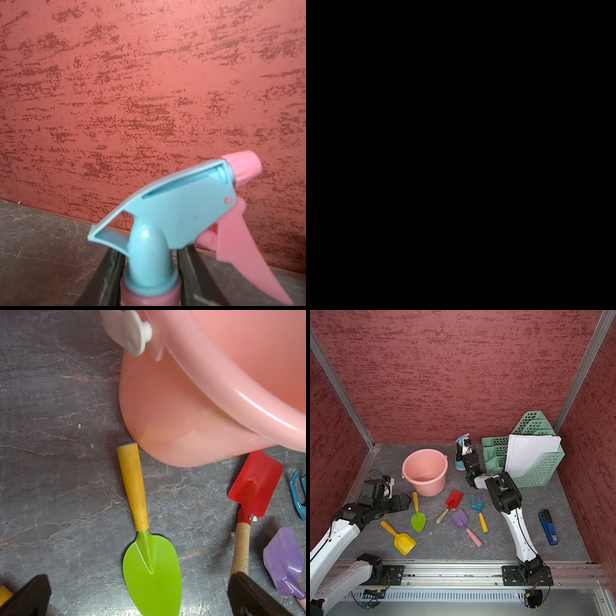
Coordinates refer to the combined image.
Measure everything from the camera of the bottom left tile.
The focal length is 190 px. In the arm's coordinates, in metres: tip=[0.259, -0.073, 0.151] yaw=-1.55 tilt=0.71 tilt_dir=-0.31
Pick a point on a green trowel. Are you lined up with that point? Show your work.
Green trowel: pixel (152, 577)
Going straight down, the gripper lands at: (108, 543)
Error right in the picture ≈ 0.055 m
Error up in the picture ≈ -0.039 m
Picture right, in the arm's axes = (cos(yaw), sin(yaw)) = (cos(-1.55), sin(-1.55)) = (0.021, -1.000)
Picture up, in the arm's axes = (-sin(yaw), cos(yaw)) = (1.000, 0.021)
Move = error right × picture right + error up × picture up = 0.055 × (0.021, -1.000) + (-0.039) × (1.000, 0.021) = (-0.038, -0.056) m
New position = tip + move = (0.259, -0.073) + (-0.038, -0.056) = (0.221, -0.129) m
Length of the move = √((-0.038)² + (-0.056)²) = 0.068 m
Lined up (within 0.02 m)? 0.068 ≥ 0.02, so no
